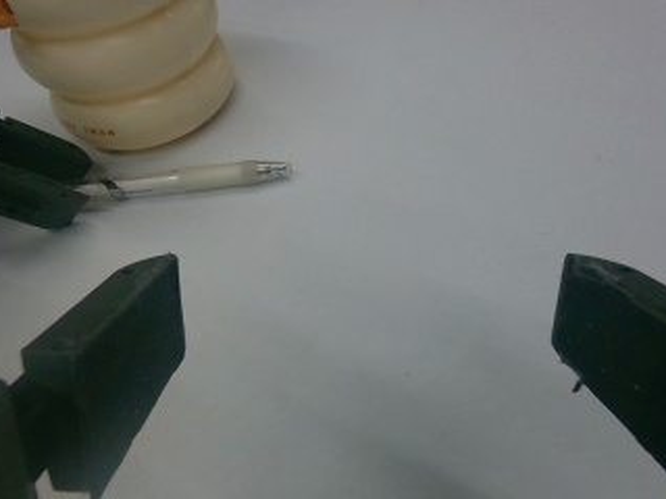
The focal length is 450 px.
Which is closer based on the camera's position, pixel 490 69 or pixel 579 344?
pixel 579 344

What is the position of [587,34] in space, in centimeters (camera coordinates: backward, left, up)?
(-26.6, -15.0, 12.7)

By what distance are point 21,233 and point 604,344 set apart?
239 mm

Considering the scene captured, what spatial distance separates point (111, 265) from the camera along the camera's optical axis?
0.20 meters

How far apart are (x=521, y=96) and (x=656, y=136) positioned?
6.4 centimetres

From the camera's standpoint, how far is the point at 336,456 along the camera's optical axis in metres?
0.14

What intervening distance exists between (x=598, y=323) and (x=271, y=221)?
0.14m

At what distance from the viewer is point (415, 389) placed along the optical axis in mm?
147

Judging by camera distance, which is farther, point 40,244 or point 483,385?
point 40,244

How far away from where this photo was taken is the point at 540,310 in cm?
16.0

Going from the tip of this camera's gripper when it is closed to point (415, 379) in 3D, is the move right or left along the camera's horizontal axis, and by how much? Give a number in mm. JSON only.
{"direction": "right", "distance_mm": 20}

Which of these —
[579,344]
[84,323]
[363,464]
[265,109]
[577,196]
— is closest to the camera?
[84,323]

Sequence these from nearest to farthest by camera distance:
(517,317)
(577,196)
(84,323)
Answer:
(84,323) < (517,317) < (577,196)

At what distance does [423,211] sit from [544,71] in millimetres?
124

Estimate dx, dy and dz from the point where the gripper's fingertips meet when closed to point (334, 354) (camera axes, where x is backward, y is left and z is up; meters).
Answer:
(-0.046, 0.007, -0.028)

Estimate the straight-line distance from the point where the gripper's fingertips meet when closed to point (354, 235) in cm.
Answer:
7.9

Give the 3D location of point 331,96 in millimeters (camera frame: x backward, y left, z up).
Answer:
(-255, 1, 86)

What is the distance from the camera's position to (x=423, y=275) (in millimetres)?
175

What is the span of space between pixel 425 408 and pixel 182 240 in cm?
12.4

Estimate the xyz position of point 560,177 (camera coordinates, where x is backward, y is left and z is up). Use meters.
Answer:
(-0.198, -0.099, 0.031)

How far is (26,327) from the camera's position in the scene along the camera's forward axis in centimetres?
17.9

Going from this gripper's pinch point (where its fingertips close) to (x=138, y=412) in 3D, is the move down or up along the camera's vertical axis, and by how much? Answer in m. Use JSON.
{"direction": "down", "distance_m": 0.019}

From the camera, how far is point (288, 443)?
5.56 inches

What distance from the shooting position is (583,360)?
3.41 inches

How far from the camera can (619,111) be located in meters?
0.22

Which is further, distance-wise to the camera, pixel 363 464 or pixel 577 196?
pixel 577 196

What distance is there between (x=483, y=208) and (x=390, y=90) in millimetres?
100
